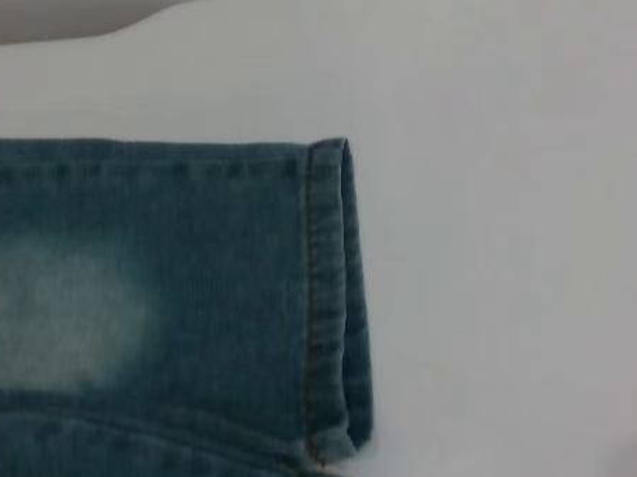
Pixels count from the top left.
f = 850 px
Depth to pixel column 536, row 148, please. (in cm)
41.2 centimetres from the camera.

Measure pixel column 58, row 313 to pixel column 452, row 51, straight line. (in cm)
The distance is about 24.5 centimetres.

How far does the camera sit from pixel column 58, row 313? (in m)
0.378 metres from the camera.

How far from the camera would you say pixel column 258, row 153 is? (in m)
Pixel column 258, row 153 sits about 0.416 metres away.

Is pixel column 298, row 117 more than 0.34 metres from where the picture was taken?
yes

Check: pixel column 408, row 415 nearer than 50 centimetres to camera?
yes

